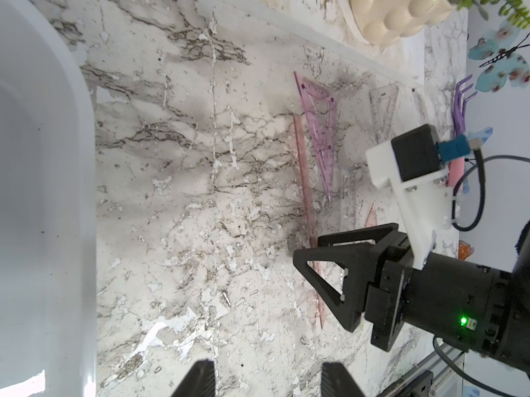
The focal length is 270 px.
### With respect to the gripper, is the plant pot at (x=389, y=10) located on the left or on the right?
Right

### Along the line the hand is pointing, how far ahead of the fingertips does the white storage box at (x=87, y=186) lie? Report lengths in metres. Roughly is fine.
Approx. 0.04 m

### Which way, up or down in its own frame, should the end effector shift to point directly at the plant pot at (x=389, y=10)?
Up

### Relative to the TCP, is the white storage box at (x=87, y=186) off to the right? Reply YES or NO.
NO

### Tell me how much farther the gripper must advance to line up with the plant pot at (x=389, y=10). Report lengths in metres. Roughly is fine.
Approx. 0.27 m

